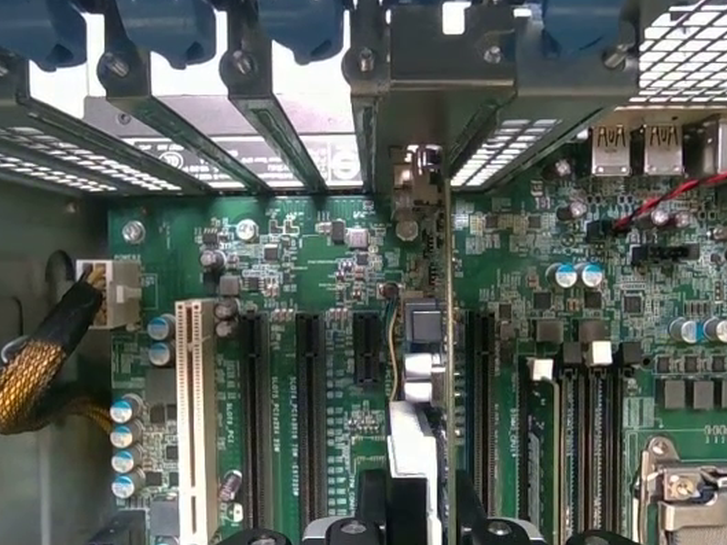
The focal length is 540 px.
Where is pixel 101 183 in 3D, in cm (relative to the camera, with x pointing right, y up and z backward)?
(-8.2, 2.8, -17.0)

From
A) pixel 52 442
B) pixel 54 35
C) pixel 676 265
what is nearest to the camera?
pixel 54 35

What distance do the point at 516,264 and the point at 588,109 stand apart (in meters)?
0.106

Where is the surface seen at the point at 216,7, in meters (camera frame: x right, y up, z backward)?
(-0.023, 0.041, -0.085)

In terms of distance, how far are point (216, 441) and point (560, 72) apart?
170 mm

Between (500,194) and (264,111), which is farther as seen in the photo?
(500,194)

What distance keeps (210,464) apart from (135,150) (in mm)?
116

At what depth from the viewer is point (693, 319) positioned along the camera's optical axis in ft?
0.643

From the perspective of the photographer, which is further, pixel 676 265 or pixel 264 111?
pixel 676 265

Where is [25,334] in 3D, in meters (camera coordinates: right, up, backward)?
(-0.104, -0.019, -0.167)

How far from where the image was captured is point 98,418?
19.7 centimetres

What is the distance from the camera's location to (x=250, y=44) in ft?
0.291

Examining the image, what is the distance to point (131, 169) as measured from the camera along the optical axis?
15.2 cm

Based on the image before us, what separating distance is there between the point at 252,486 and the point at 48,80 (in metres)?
0.155

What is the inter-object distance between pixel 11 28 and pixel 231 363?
0.139 metres

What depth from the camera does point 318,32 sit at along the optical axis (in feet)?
0.265

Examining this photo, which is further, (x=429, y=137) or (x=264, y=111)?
(x=429, y=137)

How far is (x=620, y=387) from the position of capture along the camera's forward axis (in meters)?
0.192

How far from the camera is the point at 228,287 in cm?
19.9

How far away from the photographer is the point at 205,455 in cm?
19.0

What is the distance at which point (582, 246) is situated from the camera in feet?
0.649

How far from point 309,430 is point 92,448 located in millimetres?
79

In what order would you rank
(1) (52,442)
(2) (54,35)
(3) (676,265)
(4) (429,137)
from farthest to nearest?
(3) (676,265) → (1) (52,442) → (4) (429,137) → (2) (54,35)
